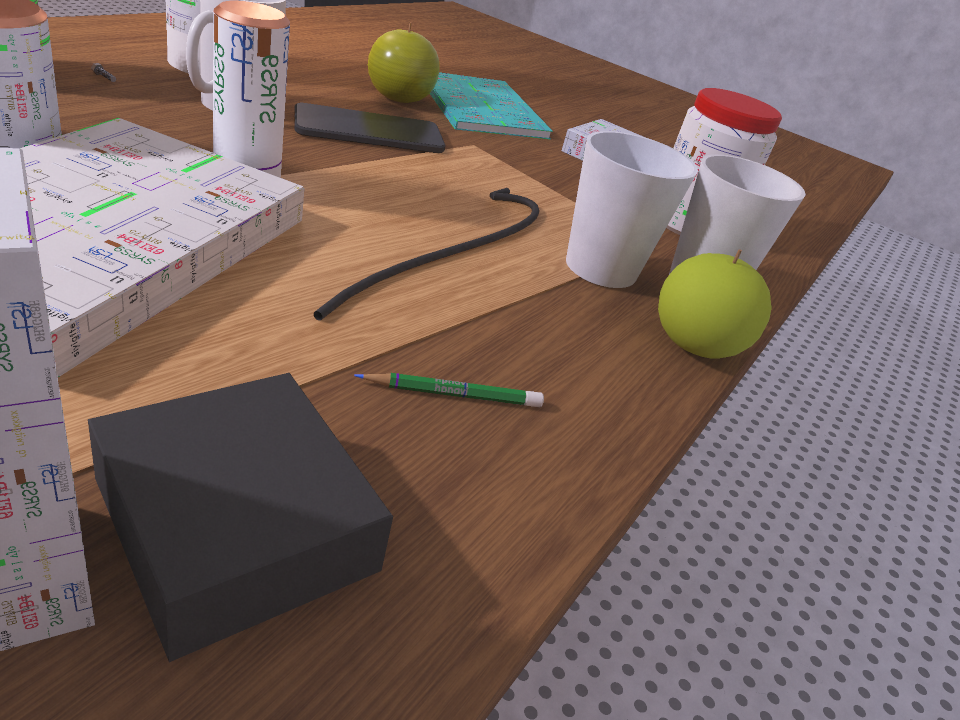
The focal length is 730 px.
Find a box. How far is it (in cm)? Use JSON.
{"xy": [235, 508], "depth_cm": 29.4}
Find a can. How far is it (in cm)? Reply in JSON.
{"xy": [249, 83], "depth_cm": 53.4}
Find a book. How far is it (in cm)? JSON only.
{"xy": [139, 226], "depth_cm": 46.2}
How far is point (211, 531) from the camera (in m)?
0.283
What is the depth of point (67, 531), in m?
0.248
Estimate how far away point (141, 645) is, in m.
0.281
